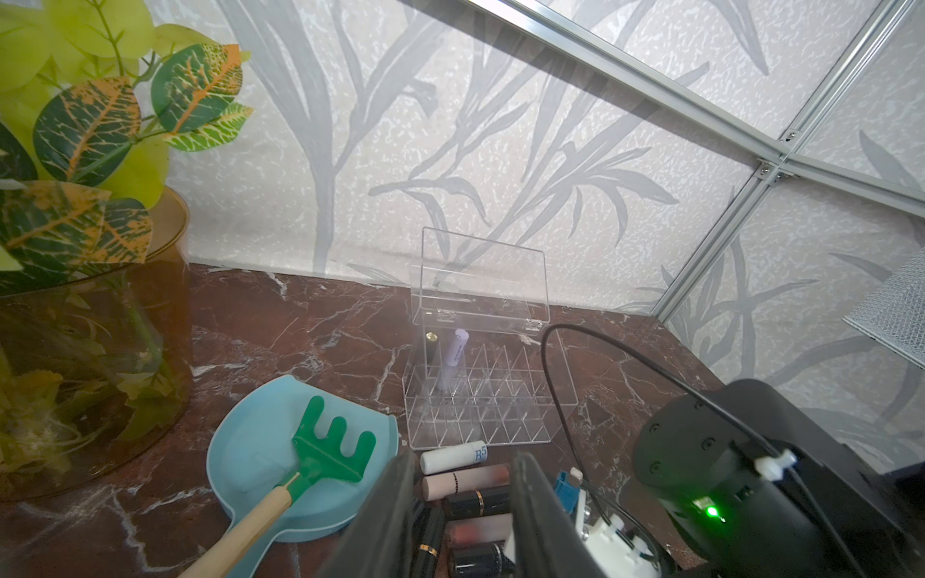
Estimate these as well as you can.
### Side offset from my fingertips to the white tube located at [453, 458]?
Left: 7 mm.

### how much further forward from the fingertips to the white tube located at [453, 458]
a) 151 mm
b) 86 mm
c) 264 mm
a

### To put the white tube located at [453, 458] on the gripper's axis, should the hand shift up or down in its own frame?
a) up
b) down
b

